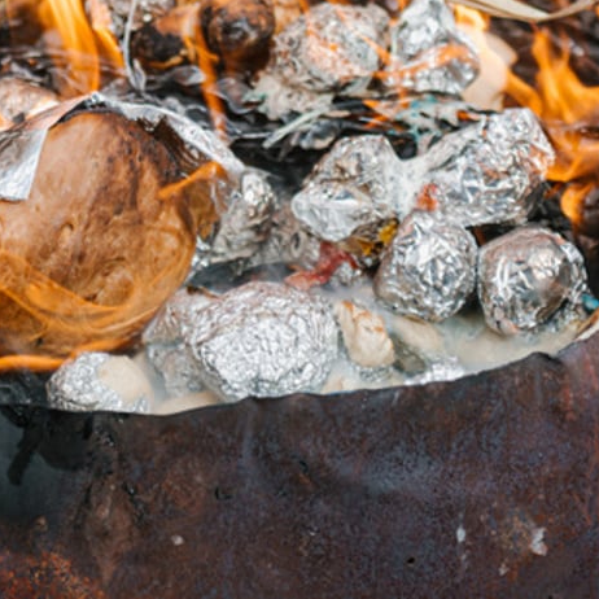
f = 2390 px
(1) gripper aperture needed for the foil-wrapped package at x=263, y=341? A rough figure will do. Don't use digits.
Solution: Seven centimetres.
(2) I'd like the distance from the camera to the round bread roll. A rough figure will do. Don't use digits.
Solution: One hundred twelve centimetres.
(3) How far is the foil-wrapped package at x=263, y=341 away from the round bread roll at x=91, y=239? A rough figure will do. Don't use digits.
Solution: Nine centimetres.
